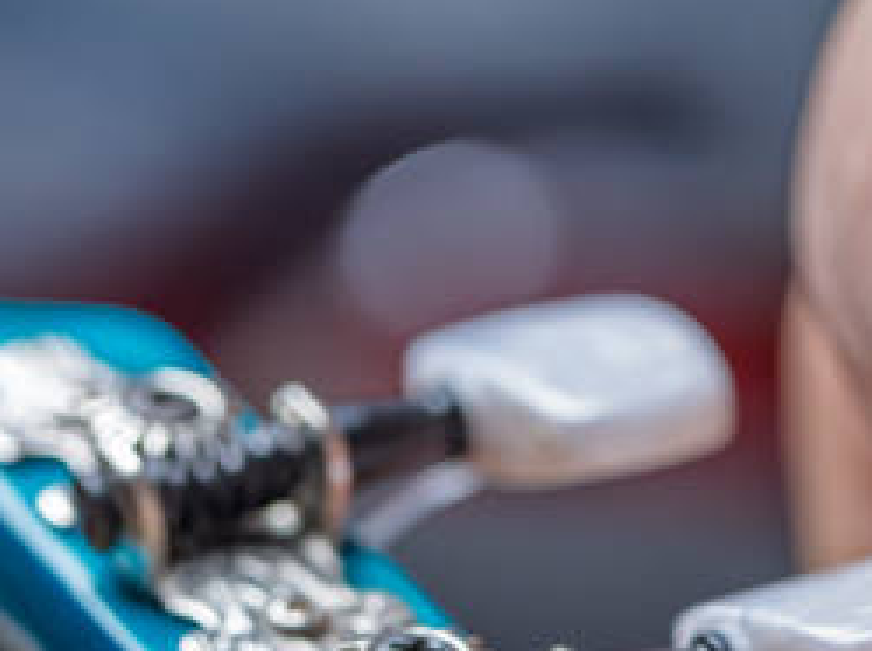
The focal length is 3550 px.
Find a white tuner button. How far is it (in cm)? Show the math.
Pixel: (579, 390)
Endpoints: (407, 383), (733, 393)
Size in the image = sqrt((733 - 407)^2 + (393 - 383)^2) = 326 px
True size: about 2.6 cm
Distance from the camera = focal length * true size / size in the image = 3550 * 2.6 / 326 = 28.3 cm
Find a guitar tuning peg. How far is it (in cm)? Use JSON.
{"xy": [421, 435], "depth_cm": 26.8}
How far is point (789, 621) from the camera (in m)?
0.24
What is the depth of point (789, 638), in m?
0.23
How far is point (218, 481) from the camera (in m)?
0.25
